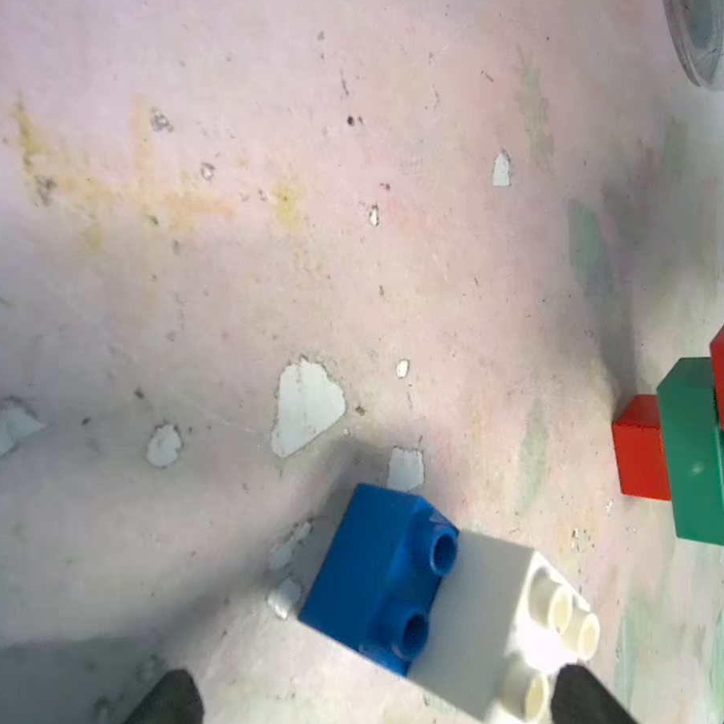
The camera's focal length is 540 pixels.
Is it the counter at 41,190 or the white brick at 496,605 that's closer to the camera?
the counter

Confirm or deny: the blue brick at 373,569 is wider than 4cm. Answer yes or no.
no

Measure the counter to the blue brick at 373,569, straight line. Round it.
9cm

